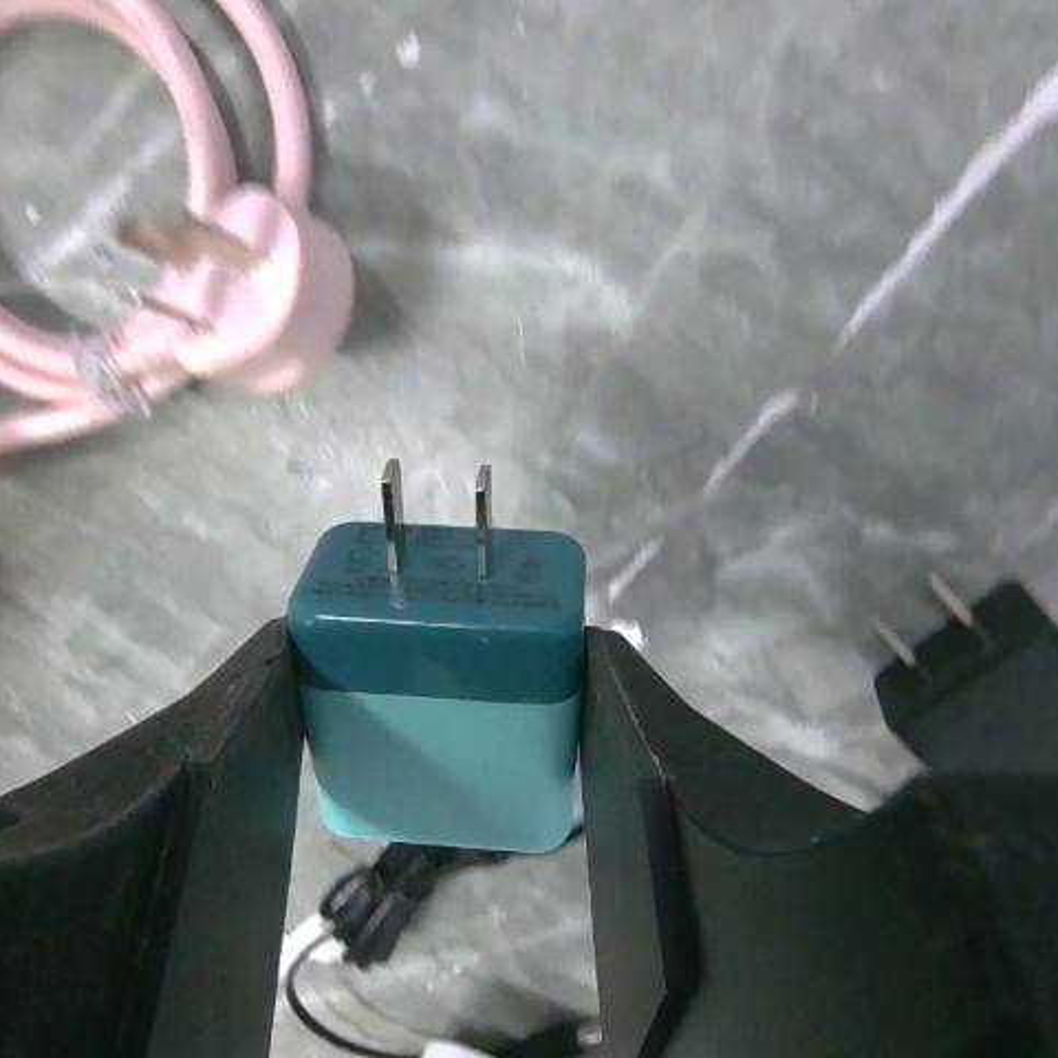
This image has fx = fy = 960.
1. Suppose a robot labels objects in order along a horizontal pass, and the black adapter gets a later label than the teal two-prong charger plug. Did it start at the left or right?
left
2. Should a rope on the black adapter be pulled leftwards to centre it in the frame?
yes
